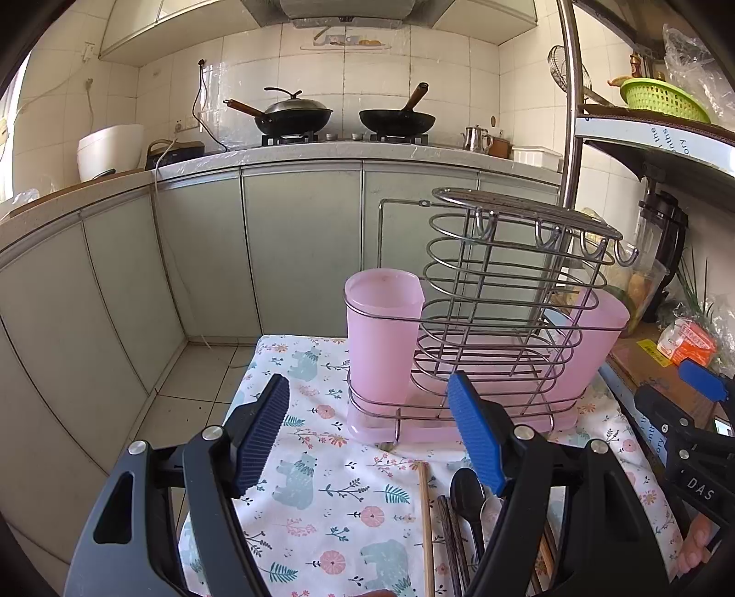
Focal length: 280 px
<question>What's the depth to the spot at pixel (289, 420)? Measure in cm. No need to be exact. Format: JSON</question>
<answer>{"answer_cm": 28}</answer>
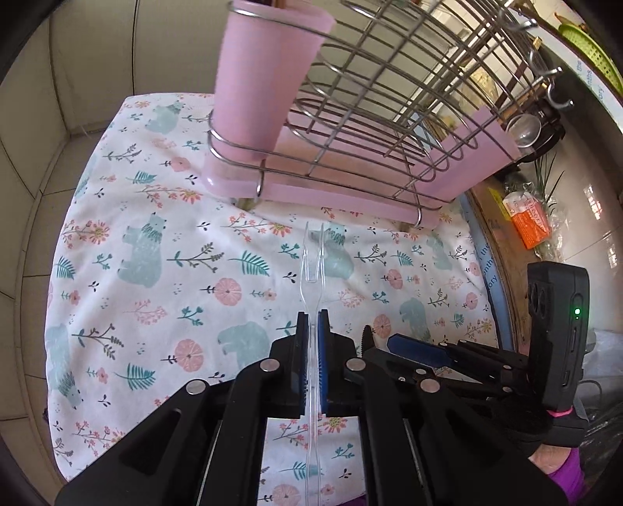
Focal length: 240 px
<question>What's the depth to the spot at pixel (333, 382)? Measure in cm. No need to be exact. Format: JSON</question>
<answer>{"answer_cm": 8}</answer>
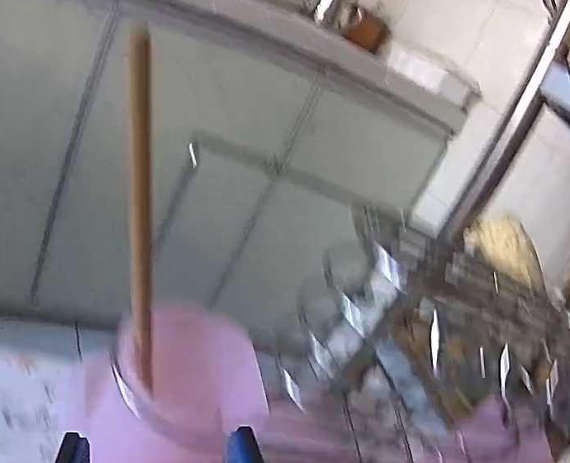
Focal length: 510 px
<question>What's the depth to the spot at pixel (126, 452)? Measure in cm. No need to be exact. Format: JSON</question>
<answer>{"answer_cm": 17}</answer>
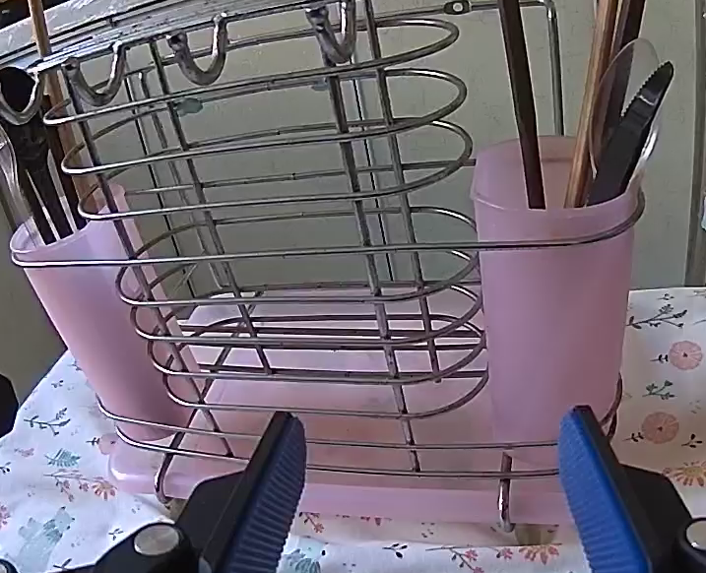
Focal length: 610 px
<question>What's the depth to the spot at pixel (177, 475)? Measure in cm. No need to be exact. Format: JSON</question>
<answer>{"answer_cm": 29}</answer>
